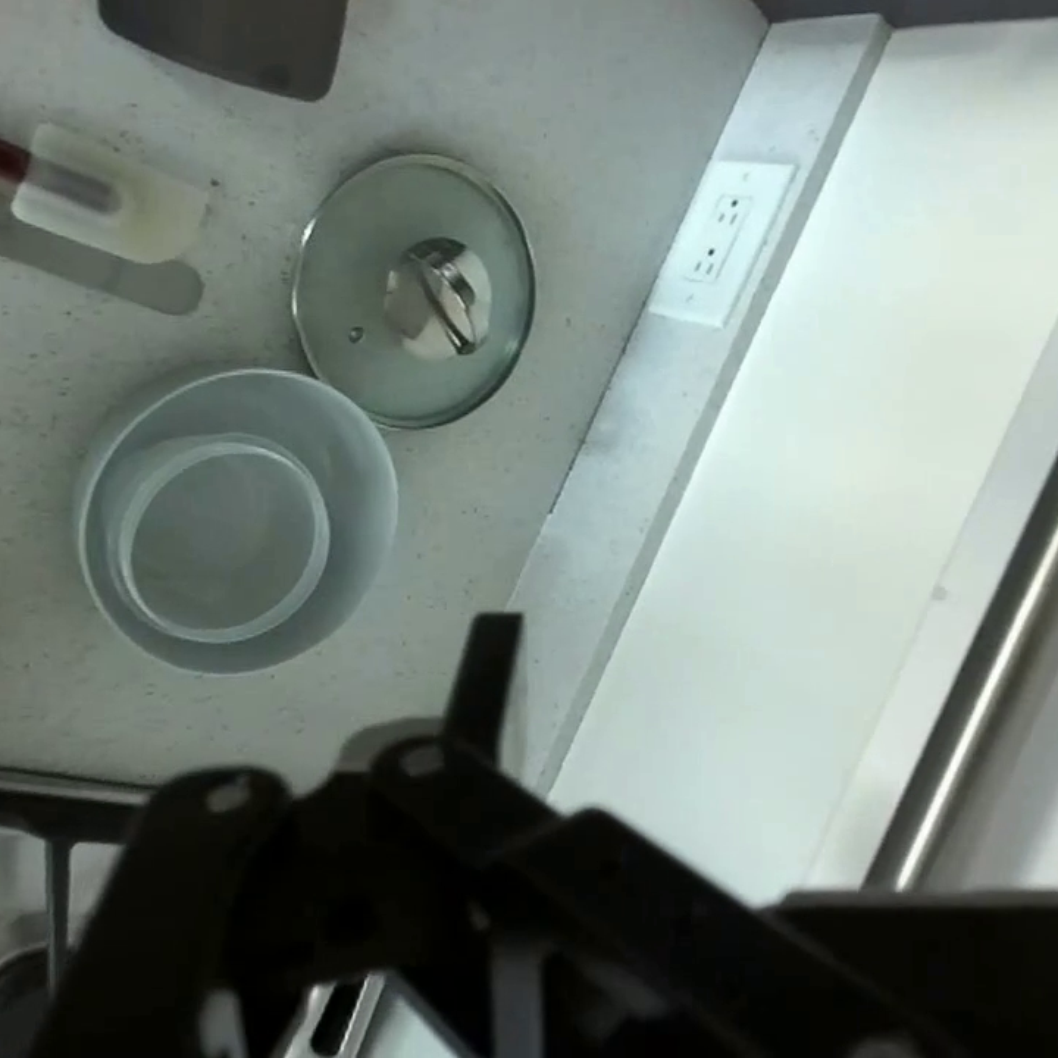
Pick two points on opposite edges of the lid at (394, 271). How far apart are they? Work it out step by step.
Actual span ≈ 16.7 cm
Opposite edges: (318, 211), (513, 366)
Span in the image = √((513 − 318)² + (366 − 211)²) = 249 px
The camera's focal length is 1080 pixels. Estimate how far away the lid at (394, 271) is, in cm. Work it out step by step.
Distance from the camera = focal length × actual span / span in the image = 1080 × 16.7 / 249 = 72.4 cm
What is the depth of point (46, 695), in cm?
62.1
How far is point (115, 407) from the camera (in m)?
0.60
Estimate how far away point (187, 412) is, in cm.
57.5
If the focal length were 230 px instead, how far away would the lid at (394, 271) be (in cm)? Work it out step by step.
Distance from the camera = focal length × actual span / span in the image = 230 × 16.7 / 249 = 15.4 cm
